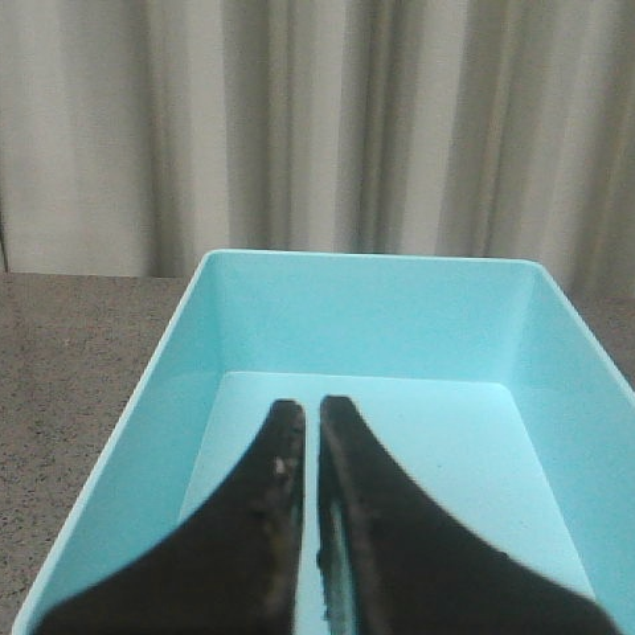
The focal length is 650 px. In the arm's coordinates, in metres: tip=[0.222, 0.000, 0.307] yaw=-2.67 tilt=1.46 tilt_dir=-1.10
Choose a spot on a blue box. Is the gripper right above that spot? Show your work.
Blue box: at (472, 369)
Spot straight below the gripper: below the picture
Gap right in the picture ≈ 0.141 m
Gap up in the picture ≈ 0.323 m
Picture right, in the arm's axes = (cos(yaw), sin(yaw)) = (cos(-2.67), sin(-2.67)) = (-0.891, -0.454)
Picture up, in the arm's axes = (-sin(yaw), cos(yaw)) = (0.454, -0.891)
Move = gap right × picture right + gap up × picture up = 0.141 × (-0.891, -0.454) + 0.323 × (0.454, -0.891) = (0.021, -0.352) m
Target = tip + move = (0.222, 0.000) + (0.021, -0.352) = (0.243, -0.352) m
Distance to move = √(0.021² + (-0.352)²) = 0.353 m
Lined up (within 0.02 m)? 0.353 ≥ 0.02, so no
